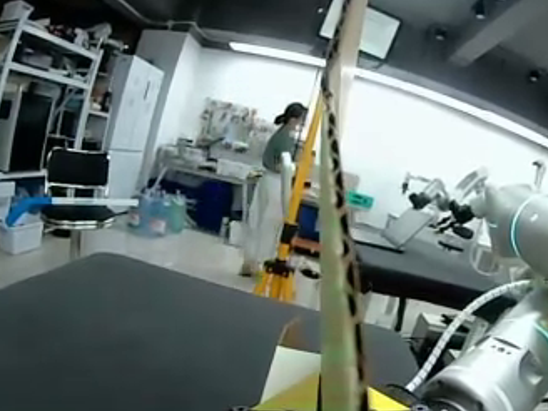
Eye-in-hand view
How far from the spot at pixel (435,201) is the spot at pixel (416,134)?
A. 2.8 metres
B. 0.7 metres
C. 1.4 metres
A. 2.8 metres
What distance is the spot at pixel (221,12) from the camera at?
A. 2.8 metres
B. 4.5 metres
B. 4.5 metres
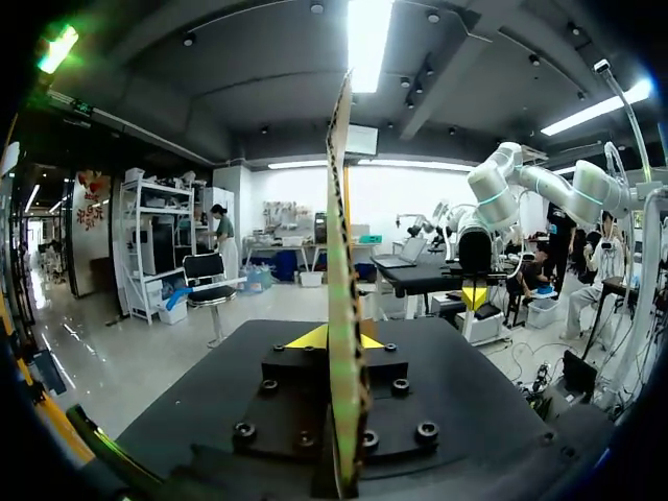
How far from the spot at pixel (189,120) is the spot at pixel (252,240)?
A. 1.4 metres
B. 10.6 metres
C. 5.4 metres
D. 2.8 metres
D. 2.8 metres
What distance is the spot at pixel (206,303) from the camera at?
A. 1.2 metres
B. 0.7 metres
A. 1.2 metres
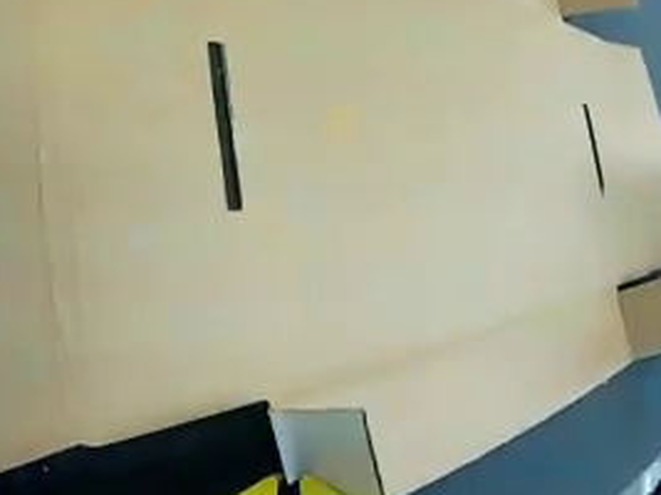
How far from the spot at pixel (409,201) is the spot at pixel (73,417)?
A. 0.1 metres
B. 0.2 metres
A. 0.1 metres
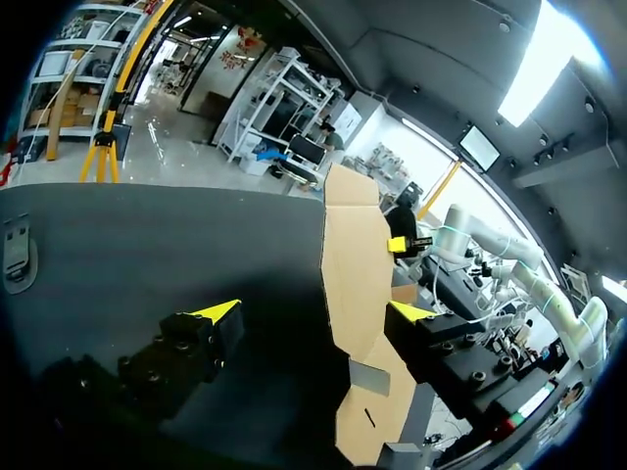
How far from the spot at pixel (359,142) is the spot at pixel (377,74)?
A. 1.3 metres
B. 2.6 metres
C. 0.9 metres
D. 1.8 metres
D. 1.8 metres
